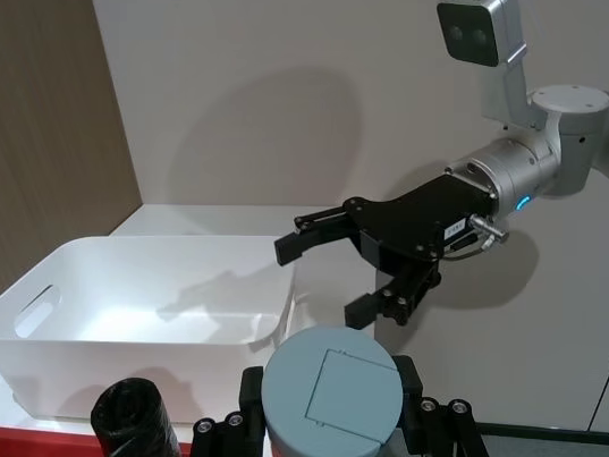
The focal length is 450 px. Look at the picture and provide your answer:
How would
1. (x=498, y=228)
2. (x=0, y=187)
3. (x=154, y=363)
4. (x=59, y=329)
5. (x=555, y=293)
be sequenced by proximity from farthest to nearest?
(x=555, y=293) → (x=0, y=187) → (x=59, y=329) → (x=154, y=363) → (x=498, y=228)

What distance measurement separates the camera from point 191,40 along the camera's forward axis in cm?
76.7

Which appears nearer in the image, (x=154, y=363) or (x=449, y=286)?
(x=154, y=363)

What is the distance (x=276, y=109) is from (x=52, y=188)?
1.267 feet

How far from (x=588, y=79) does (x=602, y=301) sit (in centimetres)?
46.3

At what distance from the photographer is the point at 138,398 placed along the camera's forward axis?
267 millimetres

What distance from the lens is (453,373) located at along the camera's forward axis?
1.044 m

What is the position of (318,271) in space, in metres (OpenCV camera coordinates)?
(0.021, 0.066, 0.684)

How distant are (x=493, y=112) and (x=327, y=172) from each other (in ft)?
1.736

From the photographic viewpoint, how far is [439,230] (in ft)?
0.968

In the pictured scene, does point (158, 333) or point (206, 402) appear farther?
point (158, 333)

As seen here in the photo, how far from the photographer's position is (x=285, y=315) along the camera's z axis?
1.548ft

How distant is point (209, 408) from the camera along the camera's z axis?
1.397 ft

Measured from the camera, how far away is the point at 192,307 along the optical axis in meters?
0.600

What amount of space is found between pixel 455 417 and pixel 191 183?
2.645ft

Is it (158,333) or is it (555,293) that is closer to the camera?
(158,333)

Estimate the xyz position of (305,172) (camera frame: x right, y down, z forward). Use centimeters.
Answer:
(0.3, -10.5, 85.0)

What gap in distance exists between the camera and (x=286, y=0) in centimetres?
71.9

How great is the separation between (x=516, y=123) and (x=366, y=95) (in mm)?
477

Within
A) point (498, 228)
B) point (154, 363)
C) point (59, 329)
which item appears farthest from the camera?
point (59, 329)

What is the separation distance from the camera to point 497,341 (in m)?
0.988

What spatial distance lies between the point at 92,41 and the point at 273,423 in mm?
798

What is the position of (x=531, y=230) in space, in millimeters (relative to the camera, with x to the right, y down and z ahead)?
(439, 5, 856)
